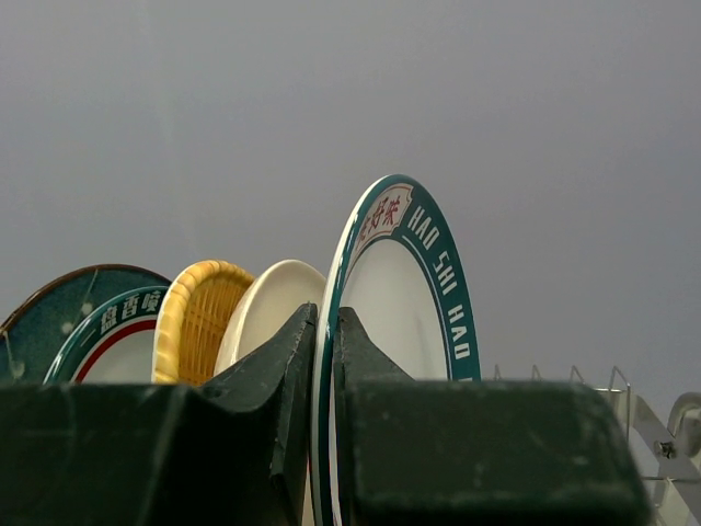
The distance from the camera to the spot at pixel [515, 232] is 16.7 inches.
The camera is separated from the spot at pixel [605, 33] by 14.1 inches.
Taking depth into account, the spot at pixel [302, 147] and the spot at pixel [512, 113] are 7.9 inches apart.
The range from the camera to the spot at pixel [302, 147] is 17.1 inches.
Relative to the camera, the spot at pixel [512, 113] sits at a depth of 15.4 inches.
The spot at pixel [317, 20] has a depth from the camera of 15.6 inches.
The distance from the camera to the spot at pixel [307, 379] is 4.1 inches.
